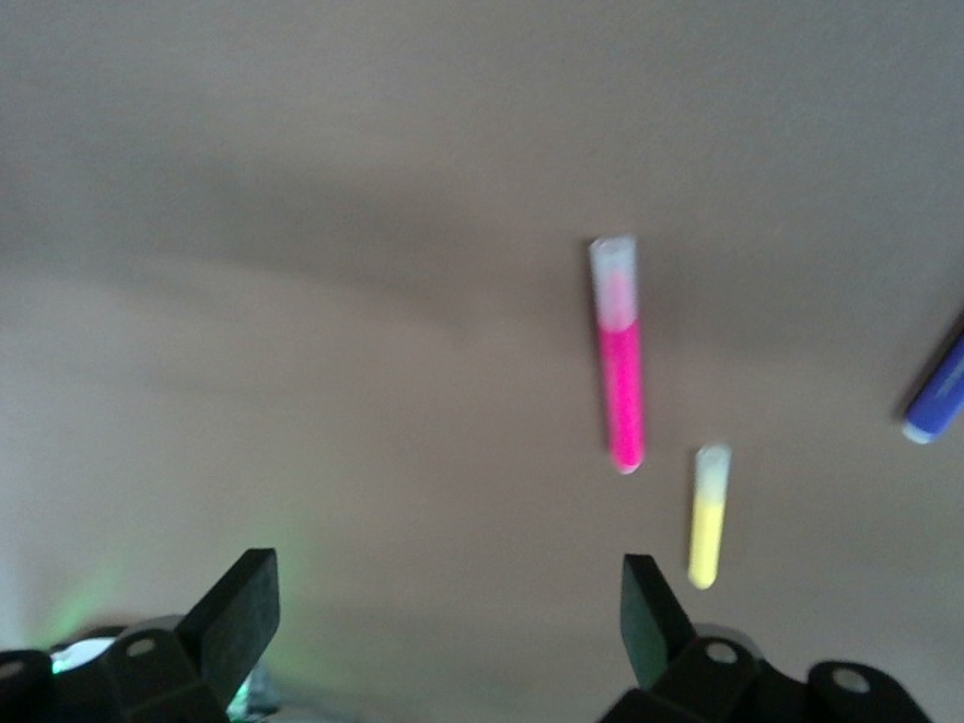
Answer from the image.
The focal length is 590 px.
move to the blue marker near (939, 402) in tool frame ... right: 20.8 cm, up: 3.9 cm and forward: 9.2 cm
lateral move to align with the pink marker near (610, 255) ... right: 5.7 cm
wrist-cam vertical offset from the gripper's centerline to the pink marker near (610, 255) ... up: 9.9 cm
